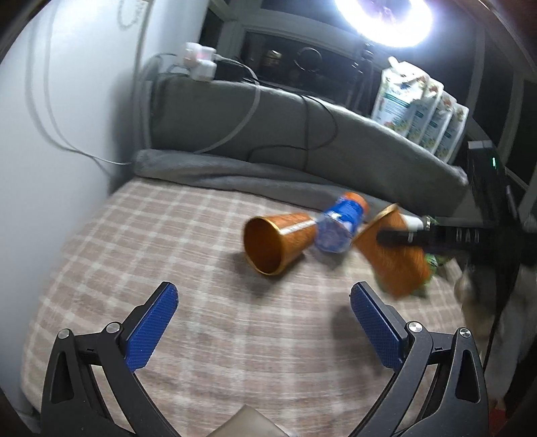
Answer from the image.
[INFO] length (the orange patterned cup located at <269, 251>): 91 millimeters.
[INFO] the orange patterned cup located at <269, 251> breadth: 63 millimeters.
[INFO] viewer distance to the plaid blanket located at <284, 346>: 183 millimeters.
